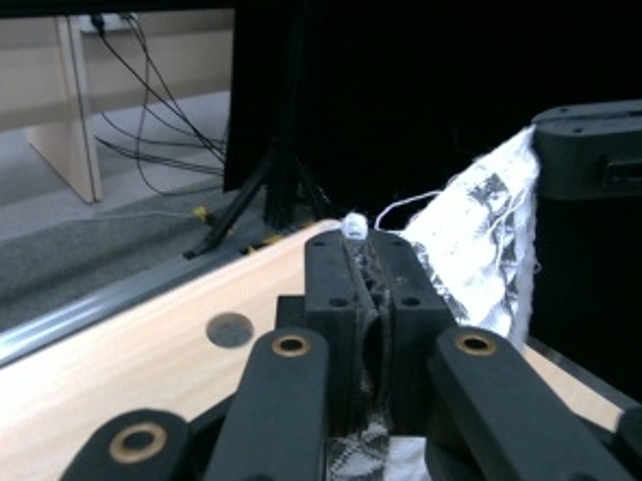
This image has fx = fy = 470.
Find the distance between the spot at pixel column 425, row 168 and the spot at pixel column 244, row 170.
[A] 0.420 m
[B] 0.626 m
[B] 0.626 m
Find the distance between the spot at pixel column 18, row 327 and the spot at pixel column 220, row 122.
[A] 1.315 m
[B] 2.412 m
[A] 1.315 m
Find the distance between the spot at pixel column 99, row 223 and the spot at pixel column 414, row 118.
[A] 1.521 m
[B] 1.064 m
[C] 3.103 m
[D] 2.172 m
[B] 1.064 m
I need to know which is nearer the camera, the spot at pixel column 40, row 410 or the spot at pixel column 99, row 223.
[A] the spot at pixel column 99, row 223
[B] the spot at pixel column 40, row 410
[B] the spot at pixel column 40, row 410
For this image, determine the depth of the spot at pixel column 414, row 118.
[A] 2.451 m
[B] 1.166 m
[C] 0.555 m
[B] 1.166 m
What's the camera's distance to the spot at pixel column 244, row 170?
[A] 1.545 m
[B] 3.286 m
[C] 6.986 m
[A] 1.545 m
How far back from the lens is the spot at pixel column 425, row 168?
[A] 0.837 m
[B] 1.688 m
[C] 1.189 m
[C] 1.189 m
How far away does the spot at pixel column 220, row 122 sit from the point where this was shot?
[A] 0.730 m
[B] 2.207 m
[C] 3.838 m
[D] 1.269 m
[B] 2.207 m
